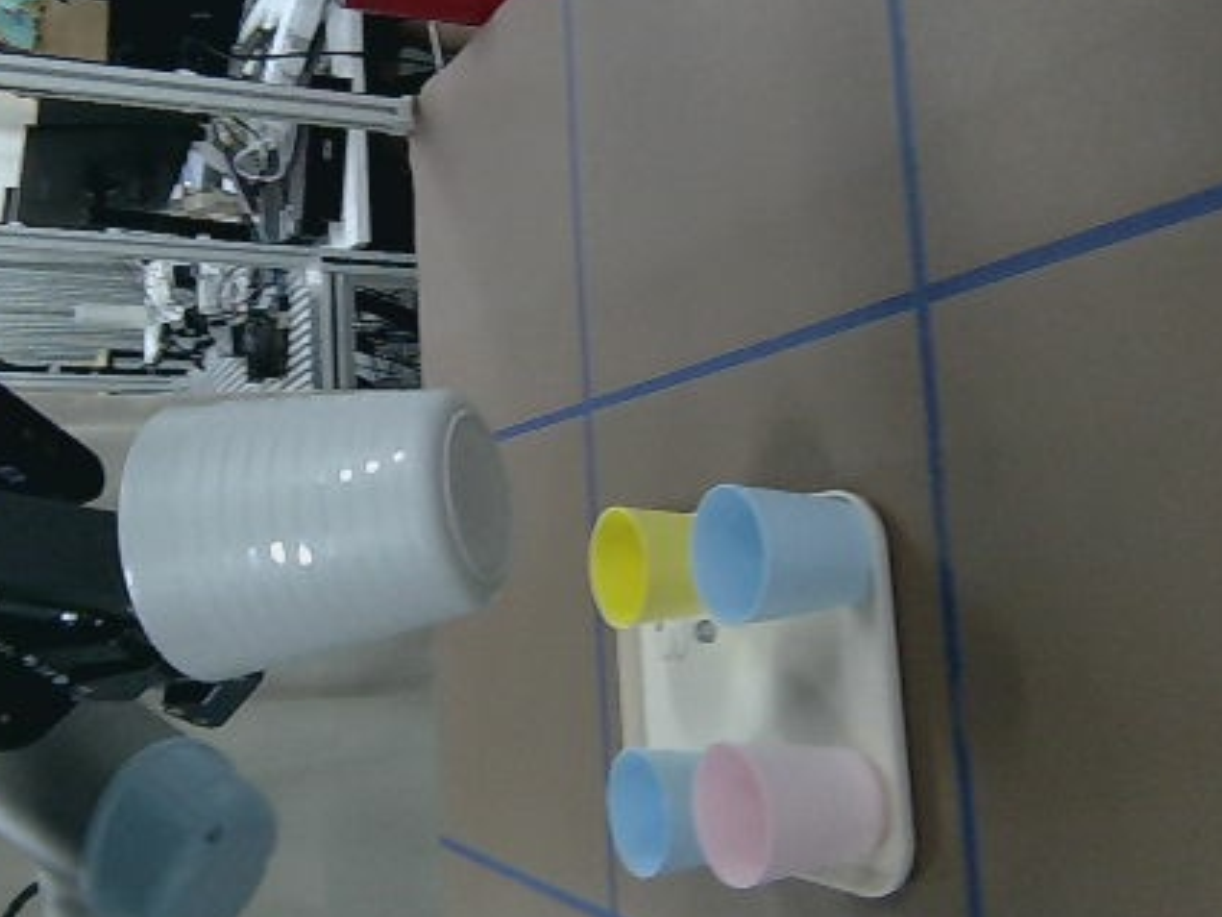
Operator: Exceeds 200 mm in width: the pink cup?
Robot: no
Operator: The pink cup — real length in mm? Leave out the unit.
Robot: 101
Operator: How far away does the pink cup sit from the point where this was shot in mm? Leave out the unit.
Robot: 683
